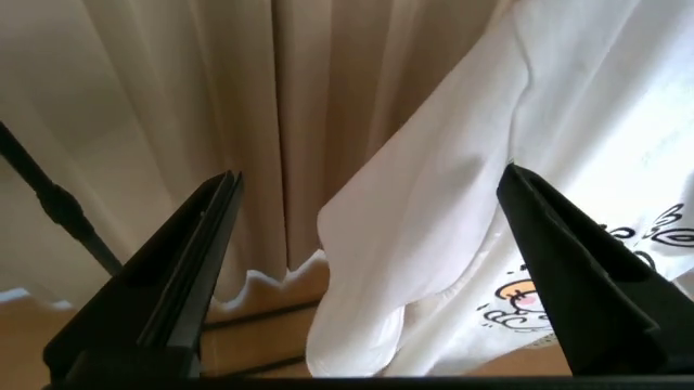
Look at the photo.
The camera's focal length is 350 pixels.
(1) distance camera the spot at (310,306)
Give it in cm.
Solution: about 121.9 cm
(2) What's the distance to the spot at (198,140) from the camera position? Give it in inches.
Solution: about 28.7 in
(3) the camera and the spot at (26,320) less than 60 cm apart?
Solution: no
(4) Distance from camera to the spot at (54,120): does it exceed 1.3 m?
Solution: no
